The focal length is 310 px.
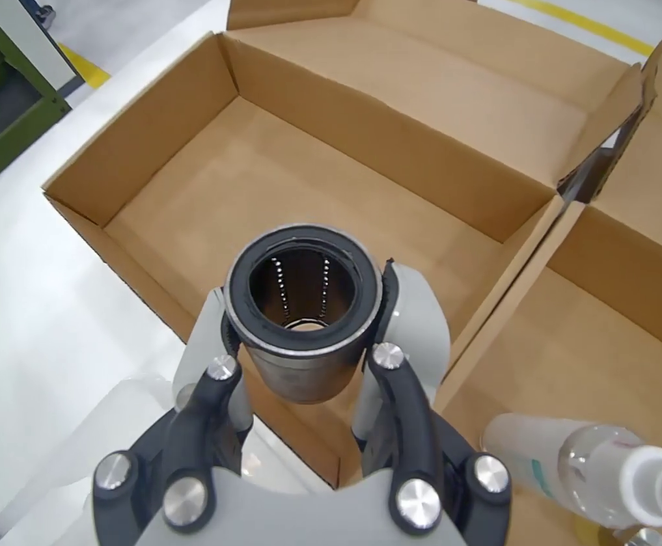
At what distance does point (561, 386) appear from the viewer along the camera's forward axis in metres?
0.206

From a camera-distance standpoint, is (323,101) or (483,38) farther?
(483,38)

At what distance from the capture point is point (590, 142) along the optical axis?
19.7 cm

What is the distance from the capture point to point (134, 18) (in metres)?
1.599

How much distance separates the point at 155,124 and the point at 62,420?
27.2cm

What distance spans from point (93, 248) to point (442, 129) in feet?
0.845

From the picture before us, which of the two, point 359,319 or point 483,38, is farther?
point 483,38

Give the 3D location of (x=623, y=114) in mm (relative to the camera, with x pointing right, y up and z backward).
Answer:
(172, 94, -178)

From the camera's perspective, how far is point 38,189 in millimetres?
325

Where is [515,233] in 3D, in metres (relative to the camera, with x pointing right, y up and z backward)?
(0.133, 0.029, -0.229)

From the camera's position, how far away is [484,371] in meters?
0.214

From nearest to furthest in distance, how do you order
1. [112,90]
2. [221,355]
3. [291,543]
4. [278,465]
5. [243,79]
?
[291,543], [221,355], [278,465], [243,79], [112,90]

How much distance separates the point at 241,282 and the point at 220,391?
39 mm

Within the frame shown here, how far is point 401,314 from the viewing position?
0.099 meters

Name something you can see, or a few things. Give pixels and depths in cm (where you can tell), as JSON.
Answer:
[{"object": "cylindrical bearing", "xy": [304, 301]}, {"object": "spray bottle", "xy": [567, 472], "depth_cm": 11.5}]

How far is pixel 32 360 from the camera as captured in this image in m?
0.253

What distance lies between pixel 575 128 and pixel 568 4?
5.509 ft

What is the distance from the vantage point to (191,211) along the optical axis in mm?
288
